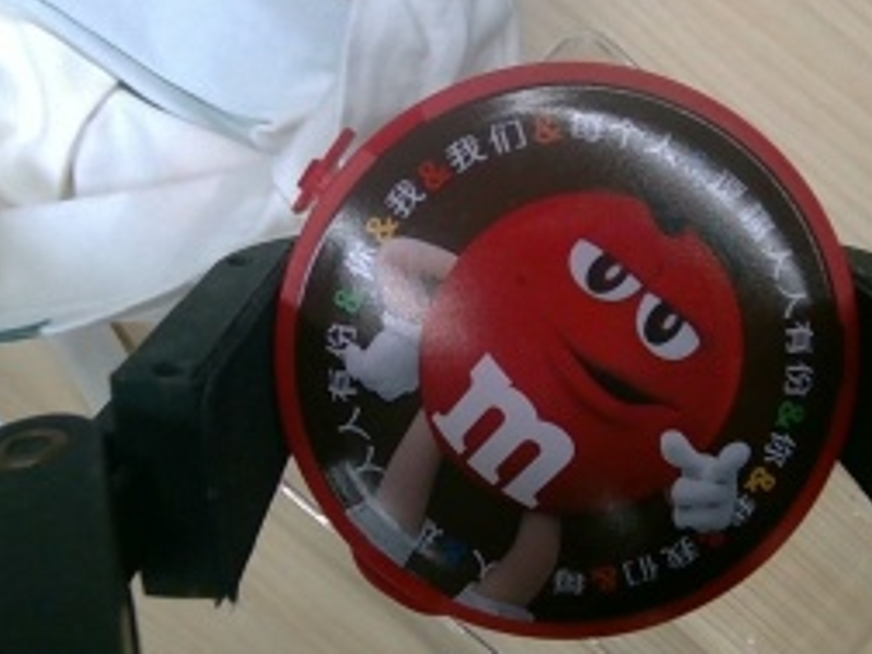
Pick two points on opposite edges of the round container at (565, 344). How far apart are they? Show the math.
Physical size ~ 5.9 cm
Edges: (278, 349), (852, 349)
Apparent size = 852 - 278 = 574 px
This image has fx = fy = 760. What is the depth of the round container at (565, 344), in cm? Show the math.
Depth = focal length * physical size / apparent size = 760 * 5.9 / 574 = 7.8 cm
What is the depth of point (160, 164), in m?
0.262
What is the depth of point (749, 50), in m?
0.300
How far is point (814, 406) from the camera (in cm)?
7.8
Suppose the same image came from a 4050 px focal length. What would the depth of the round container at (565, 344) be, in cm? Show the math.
Depth = focal length * physical size / apparent size = 4050 * 5.9 / 574 = 41.6 cm
